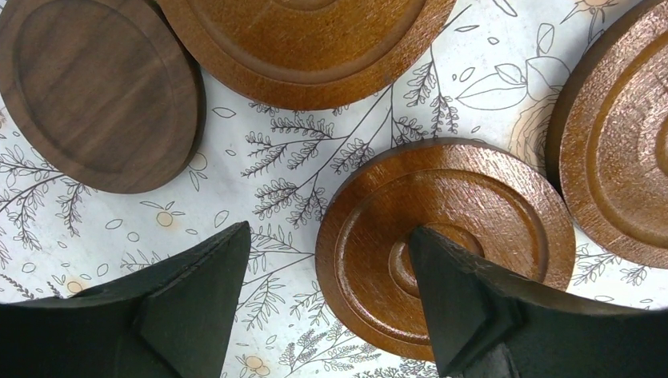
Q1. What distance is the spot at column 245, row 356 from the camera at? Give it in mm.
A1. The spot at column 245, row 356 appears at a camera distance of 196 mm.

Q2. Which lies at the greater depth: the spot at column 413, row 202 or the spot at column 447, row 255?
A2. Comparing the spot at column 413, row 202 with the spot at column 447, row 255, the object at greater depth is the spot at column 413, row 202.

Q3. Please compute the straight-line distance between the spot at column 478, row 259 and the spot at column 172, row 42. Give it in mm.
A3. The distance separating the spot at column 478, row 259 and the spot at column 172, row 42 is roughly 133 mm.

